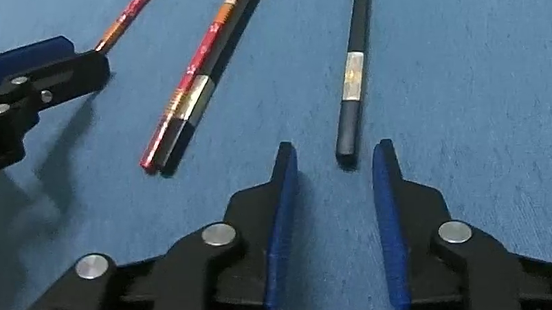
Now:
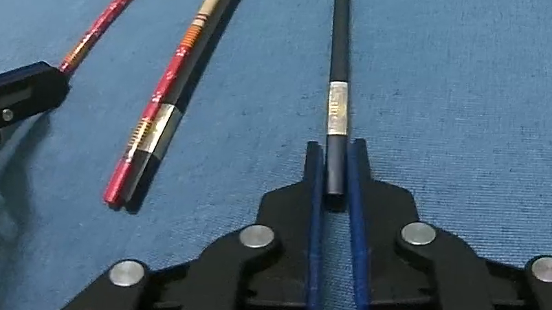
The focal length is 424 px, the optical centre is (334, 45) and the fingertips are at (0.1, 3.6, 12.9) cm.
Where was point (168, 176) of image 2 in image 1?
[201, 141]
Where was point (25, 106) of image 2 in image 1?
[65, 88]
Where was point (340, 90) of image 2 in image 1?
[356, 59]
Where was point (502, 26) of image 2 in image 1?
[518, 3]
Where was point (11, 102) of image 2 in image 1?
[50, 83]
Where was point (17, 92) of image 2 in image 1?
[57, 74]
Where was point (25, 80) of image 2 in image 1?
[66, 64]
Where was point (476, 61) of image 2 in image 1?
[492, 35]
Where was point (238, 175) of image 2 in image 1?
[268, 140]
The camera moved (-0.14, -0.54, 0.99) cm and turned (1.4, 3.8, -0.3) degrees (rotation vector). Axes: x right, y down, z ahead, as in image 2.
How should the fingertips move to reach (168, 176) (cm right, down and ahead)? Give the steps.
Match in image 1: (201, 141)
Lens distortion: too large to triangulate
Depth by eye ≈ 13.1 cm
Right of the camera ≈ -5.6 cm
Down from the camera ≈ 4.4 cm
From the fingertips = (right, down, depth) - fingertips = (-5.6, 4.4, 13.1) - (0.1, 3.6, 12.9) = (-5.7, 0.8, 0.2) cm
Between the fingers? no
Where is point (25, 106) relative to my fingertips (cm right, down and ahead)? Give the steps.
Match in image 1: (65, 88)
Lens distortion: too large to triangulate
Depth by eye ≈ 14.0 cm
Right of the camera ≈ -12.8 cm
Down from the camera ≈ 2.5 cm
From the fingertips = (right, down, depth) - fingertips = (-12.8, 2.5, 14.0) - (0.1, 3.6, 12.9) = (-12.9, -1.1, 1.1) cm
Between the fingers? no
